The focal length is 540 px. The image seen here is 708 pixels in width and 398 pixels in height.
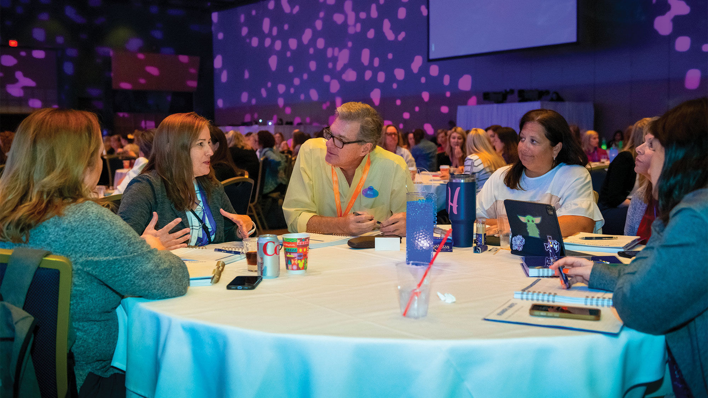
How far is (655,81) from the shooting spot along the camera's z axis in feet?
28.3

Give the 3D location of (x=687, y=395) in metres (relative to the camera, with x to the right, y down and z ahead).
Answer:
(0.77, 0.45, 1.26)

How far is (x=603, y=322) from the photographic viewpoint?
119cm

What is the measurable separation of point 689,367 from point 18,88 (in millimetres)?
15176

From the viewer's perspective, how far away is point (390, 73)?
471 inches

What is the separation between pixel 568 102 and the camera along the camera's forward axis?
904 centimetres

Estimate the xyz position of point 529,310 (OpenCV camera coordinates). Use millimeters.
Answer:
(407, 258, 1263)

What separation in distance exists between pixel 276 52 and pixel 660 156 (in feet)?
44.9

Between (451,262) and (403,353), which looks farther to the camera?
(451,262)

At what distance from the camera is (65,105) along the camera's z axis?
45.5 feet

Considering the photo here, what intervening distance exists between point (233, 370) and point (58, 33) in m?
15.3

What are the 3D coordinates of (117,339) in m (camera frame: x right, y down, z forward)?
(-0.63, 0.38, 1.46)

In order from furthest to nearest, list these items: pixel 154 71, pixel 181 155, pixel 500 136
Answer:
pixel 154 71, pixel 500 136, pixel 181 155

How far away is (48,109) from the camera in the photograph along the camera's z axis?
4.76 feet

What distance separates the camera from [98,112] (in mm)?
13852

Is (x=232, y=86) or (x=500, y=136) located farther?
(x=232, y=86)

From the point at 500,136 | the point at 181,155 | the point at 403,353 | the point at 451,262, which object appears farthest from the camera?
the point at 500,136

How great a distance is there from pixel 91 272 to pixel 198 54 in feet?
50.9

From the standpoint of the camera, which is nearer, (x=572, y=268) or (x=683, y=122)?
(x=683, y=122)

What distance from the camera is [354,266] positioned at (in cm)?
177

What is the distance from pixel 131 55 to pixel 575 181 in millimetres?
14304

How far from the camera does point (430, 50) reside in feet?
35.7

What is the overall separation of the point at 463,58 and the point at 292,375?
1026 cm
